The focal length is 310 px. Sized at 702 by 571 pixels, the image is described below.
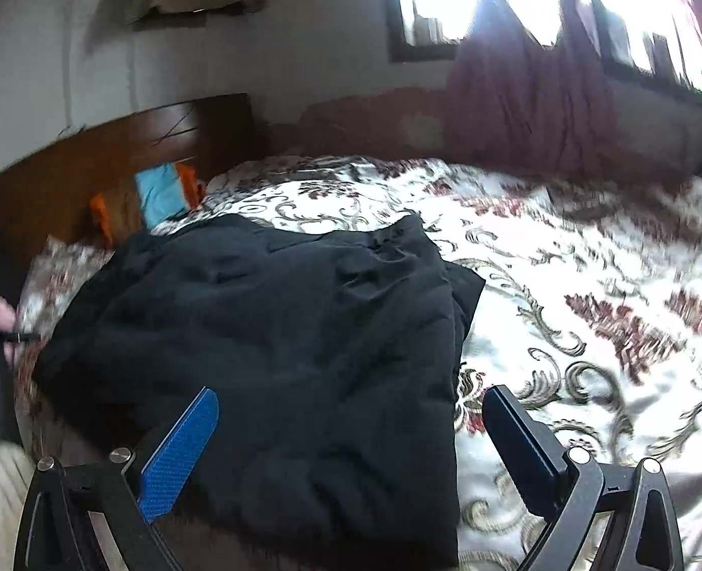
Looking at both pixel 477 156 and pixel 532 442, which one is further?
pixel 477 156

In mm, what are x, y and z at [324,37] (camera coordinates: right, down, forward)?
(-120, -1152, 1111)

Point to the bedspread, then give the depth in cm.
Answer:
[599, 311], 26.1 cm

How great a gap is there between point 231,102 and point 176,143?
411mm

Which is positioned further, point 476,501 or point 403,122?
point 403,122

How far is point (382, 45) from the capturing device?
101.9 centimetres

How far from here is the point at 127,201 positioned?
94.6cm

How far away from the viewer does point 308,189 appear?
0.781 m

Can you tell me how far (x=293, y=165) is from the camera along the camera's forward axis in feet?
4.204

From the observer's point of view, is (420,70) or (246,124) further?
(246,124)

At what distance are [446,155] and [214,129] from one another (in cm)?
111.9

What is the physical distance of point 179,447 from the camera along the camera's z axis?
7.3 centimetres

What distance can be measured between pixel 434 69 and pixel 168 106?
1.189 meters

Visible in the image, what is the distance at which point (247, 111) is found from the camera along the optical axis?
148.3 centimetres

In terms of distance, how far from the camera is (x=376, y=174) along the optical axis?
928 mm

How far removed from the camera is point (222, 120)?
1368mm

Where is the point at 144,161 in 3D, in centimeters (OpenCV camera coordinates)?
(-90.9, -55.6, 108.4)

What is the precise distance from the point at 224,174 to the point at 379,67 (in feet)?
2.863
